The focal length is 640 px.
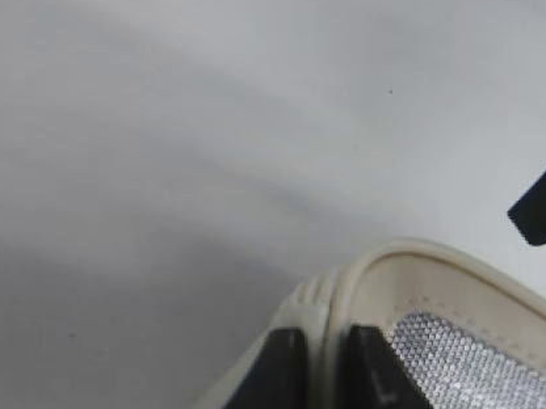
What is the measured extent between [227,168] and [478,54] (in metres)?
0.158

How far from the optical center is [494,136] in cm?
32.5

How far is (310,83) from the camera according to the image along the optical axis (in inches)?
12.28

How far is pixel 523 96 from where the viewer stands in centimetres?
33.9

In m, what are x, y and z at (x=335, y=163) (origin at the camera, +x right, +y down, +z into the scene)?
(0.029, -0.019, 0.298)

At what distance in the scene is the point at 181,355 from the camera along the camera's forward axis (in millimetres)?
251

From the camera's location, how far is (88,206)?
0.265 meters

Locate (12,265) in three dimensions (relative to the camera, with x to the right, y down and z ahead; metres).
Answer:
(-0.098, 0.023, 0.250)

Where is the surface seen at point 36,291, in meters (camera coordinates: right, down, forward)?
(-0.088, 0.033, 0.248)

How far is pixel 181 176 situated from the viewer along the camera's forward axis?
279 millimetres

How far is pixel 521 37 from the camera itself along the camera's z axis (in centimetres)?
35.5

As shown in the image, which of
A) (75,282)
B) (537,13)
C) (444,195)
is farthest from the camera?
(537,13)

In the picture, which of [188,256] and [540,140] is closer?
[188,256]

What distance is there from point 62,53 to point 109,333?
125 mm

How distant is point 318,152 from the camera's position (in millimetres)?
298

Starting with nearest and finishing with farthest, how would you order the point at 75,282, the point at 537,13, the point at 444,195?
the point at 75,282
the point at 444,195
the point at 537,13

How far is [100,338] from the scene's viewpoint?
24.7 cm

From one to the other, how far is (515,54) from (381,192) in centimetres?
12.4

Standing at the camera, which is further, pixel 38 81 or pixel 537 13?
pixel 537 13

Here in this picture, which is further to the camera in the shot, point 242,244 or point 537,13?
point 537,13

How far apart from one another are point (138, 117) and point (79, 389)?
0.115m

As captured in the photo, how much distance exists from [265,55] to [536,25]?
164 millimetres

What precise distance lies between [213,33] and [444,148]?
0.125 meters
